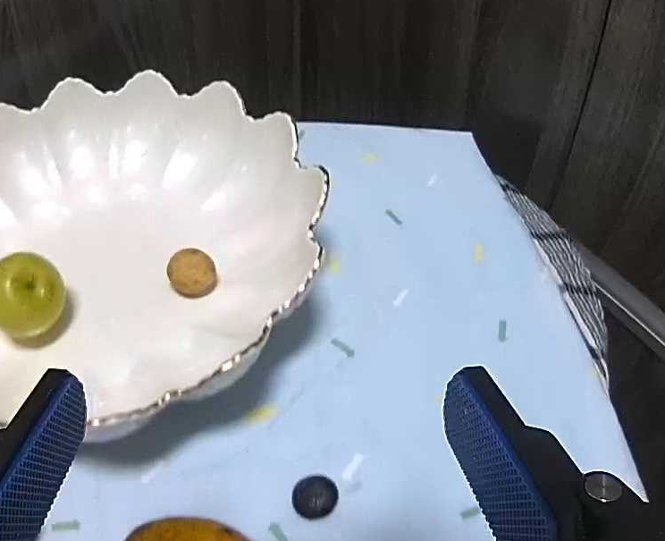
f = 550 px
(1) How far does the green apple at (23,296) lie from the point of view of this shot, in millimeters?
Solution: About 259 millimeters
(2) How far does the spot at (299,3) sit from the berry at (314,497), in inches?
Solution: About 22 inches
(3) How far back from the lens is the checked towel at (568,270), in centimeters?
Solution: About 35 centimeters
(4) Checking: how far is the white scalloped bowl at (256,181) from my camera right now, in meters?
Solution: About 0.35 meters
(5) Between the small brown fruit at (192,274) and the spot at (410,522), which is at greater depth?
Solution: The small brown fruit at (192,274)
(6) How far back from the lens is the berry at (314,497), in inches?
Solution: About 9 inches
